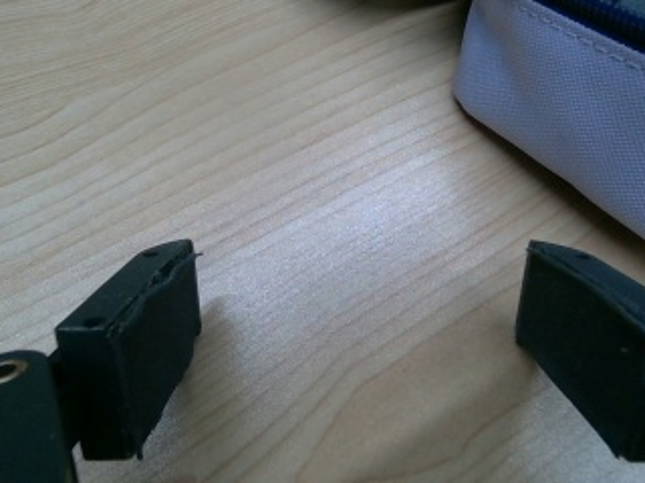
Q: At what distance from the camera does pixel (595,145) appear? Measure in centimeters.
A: 10.5 centimetres
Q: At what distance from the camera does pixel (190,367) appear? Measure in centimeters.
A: 10.0 centimetres
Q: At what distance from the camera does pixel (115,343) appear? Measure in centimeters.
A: 6.1 centimetres
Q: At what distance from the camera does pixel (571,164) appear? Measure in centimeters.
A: 11.2 centimetres
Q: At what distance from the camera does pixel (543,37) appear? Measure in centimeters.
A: 10.8 centimetres
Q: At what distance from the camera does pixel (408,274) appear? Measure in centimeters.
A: 11.2 centimetres
